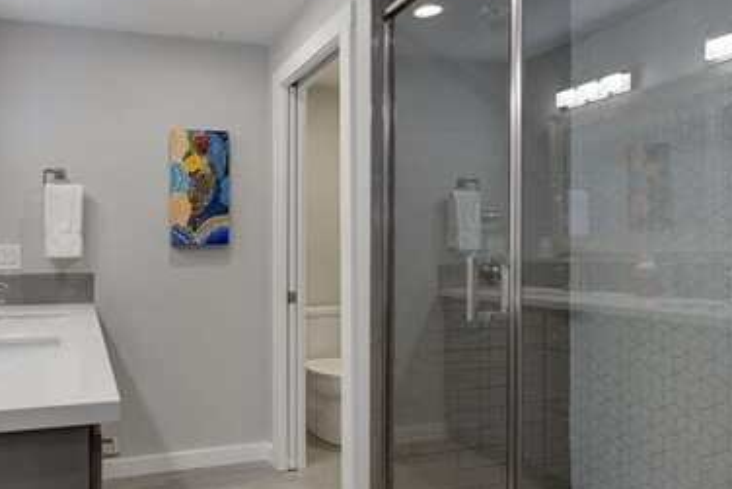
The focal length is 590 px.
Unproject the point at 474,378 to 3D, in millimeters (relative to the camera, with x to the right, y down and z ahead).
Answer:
(347, 451, 2028)

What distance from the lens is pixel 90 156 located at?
277 cm

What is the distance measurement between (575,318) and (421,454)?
754 millimetres

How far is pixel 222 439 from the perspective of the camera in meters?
3.05

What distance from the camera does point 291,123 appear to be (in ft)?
9.74

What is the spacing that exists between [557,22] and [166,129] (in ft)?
6.08

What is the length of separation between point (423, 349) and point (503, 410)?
0.39 meters

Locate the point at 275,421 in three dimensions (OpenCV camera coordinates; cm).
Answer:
(-49, 94, 303)

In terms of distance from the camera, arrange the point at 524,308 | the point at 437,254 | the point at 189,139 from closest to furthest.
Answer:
the point at 524,308 < the point at 437,254 < the point at 189,139

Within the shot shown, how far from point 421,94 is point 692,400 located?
140cm

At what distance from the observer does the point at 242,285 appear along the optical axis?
3.11m

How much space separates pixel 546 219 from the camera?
203 centimetres

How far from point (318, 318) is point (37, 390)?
2.82 meters

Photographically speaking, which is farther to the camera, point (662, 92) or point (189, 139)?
point (189, 139)

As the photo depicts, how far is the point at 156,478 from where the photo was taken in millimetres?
2814

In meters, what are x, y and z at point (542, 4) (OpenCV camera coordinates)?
(0.58, -0.81, 2.14)

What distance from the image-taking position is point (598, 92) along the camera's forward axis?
2.32 meters

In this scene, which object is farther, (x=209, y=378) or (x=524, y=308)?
(x=209, y=378)

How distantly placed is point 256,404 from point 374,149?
167 cm

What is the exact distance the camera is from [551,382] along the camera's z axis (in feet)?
7.09

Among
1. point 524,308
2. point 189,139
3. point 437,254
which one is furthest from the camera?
point 189,139

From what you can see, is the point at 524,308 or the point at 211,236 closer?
the point at 524,308

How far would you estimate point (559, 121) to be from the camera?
84.8 inches
